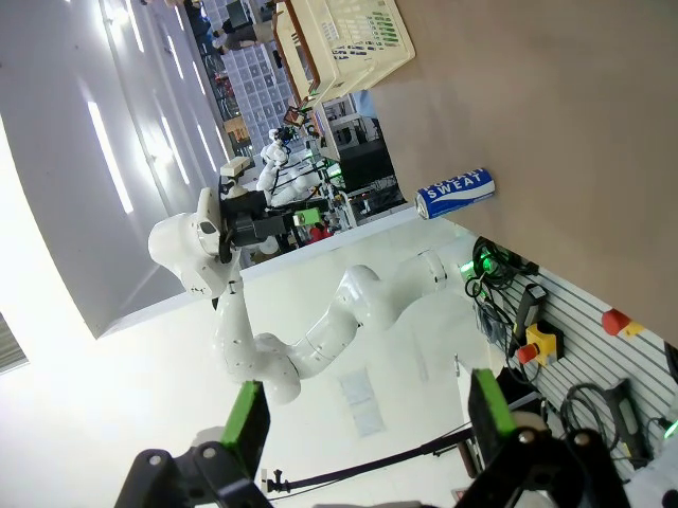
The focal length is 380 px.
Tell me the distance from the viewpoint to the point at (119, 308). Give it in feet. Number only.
7.7
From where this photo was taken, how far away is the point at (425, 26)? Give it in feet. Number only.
1.9
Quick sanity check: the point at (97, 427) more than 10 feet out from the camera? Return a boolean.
false
